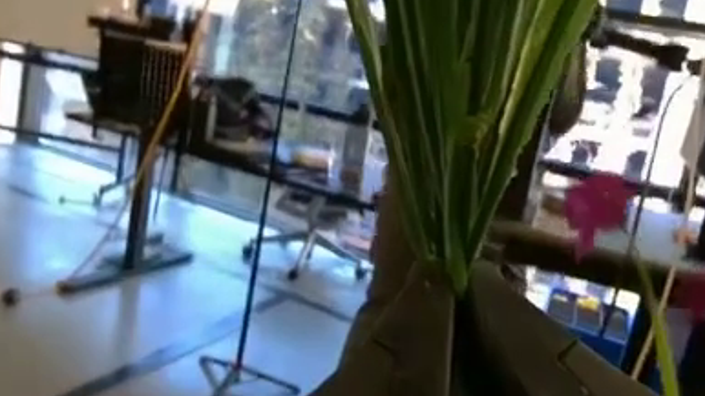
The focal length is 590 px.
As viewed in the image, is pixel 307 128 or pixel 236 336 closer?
pixel 236 336

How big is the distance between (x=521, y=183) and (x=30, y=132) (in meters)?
4.006

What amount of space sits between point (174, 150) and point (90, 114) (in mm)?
418

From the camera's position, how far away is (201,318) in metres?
2.662

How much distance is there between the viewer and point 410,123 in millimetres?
99

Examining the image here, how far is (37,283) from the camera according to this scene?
2.652 meters

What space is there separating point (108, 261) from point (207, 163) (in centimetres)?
112.9

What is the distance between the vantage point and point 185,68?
84.65 inches

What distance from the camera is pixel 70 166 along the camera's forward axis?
13.391 ft

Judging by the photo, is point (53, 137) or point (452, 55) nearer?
point (452, 55)

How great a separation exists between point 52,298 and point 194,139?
3.173ft

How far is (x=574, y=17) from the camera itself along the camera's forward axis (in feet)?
0.313

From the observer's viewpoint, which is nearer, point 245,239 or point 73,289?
point 73,289

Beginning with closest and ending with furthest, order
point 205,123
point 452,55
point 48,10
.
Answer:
point 452,55 → point 205,123 → point 48,10

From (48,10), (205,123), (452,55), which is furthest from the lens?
(48,10)

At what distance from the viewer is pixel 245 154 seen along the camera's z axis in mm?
2198

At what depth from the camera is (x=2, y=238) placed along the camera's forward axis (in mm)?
3046

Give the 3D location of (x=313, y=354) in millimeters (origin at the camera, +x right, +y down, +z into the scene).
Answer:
(-161, 664, 2552)

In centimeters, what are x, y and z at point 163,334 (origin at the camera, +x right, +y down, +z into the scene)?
(-75.6, 55.0, 246.2)

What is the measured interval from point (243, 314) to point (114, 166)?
1.813 m

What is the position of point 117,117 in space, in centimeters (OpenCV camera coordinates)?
(-89.2, -31.0, 231.6)

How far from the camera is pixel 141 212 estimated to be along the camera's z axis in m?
2.922

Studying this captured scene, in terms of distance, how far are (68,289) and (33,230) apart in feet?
2.305
